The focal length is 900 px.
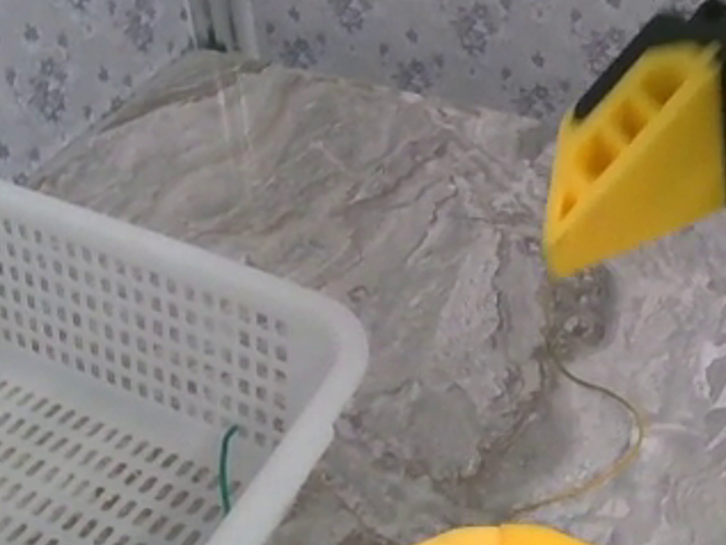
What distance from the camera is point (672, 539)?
422 millimetres

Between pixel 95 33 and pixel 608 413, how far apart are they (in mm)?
497

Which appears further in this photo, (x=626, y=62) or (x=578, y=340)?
(x=578, y=340)

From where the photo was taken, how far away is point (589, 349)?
517 millimetres

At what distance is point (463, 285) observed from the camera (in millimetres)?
563

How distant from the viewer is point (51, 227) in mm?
472

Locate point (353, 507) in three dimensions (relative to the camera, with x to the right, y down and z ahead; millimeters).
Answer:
(-3, 116, 452)

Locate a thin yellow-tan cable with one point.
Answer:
[640,431]

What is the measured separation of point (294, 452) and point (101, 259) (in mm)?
172

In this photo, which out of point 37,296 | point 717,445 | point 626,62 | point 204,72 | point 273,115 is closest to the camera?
point 626,62

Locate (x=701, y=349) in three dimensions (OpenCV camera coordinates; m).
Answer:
(0.199, 0.045, 0.510)

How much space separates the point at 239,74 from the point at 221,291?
1.262 feet

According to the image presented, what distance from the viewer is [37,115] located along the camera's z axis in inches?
27.48

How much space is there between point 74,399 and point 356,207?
0.222 m

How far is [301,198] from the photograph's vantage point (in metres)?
0.640

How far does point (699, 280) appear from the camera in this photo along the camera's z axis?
552 mm

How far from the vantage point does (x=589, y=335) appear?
0.525 metres

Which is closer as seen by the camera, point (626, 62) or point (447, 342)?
point (626, 62)
